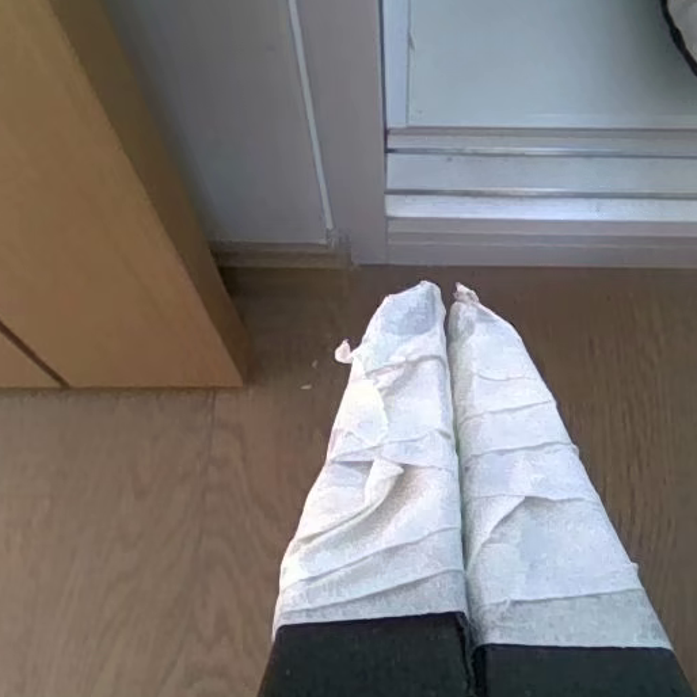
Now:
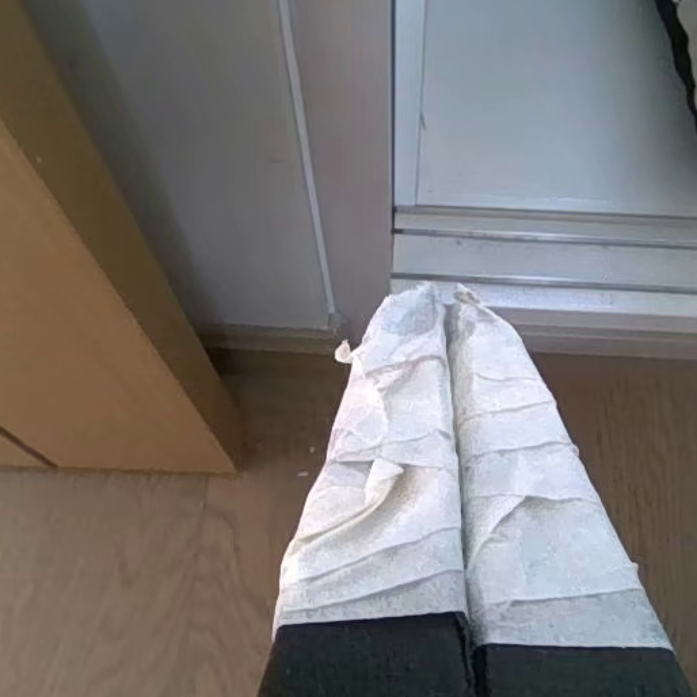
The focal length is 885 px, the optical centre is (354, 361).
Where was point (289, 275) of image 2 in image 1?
[287, 184]
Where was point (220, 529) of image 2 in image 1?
[228, 441]
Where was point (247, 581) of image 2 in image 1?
[256, 488]
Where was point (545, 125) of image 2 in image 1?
[530, 46]
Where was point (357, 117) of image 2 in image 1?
[346, 5]
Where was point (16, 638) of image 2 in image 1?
[36, 548]
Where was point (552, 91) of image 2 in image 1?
[535, 15]
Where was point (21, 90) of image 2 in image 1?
out of view
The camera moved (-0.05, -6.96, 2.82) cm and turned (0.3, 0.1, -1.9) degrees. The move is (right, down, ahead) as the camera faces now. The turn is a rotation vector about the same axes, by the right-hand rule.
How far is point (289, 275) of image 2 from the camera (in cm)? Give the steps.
Same point in image 1: (287, 184)
Lens distortion: small
Corrected for the turn = (287, 184) rotated by (-0.3, -0.1, 1.9) degrees = (291, 187)
Disparity in y = 187 - 275 = -88 px
Pixels from centre = 187 - 361 = -174 px
Depth = (focal length * move down - pixels from centre * move ahead) / disparity = (885 * (-6.96) - (-174) * 2.82) / (-88) = (-6159.6 - (-490.68)) / (-88) = -5668.92 / (-88) = 64.4 cm
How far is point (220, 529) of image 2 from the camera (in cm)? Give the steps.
Same point in image 1: (228, 441)
Lens distortion: small
Corrected for the turn = (228, 441) rotated by (-0.3, -0.1, 1.9) degrees = (224, 441)
Disparity in y = 441 - 529 = -88 px
Pixels from centre = 441 - 361 = 80 px
Depth = (focal length * move down - pixels from centre * move ahead) / disparity = (885 * (-6.96) - 80 * 2.82) / (-88) = (-6159.6 - 225.6) / (-88) = -6385.2 / (-88) = 72.6 cm
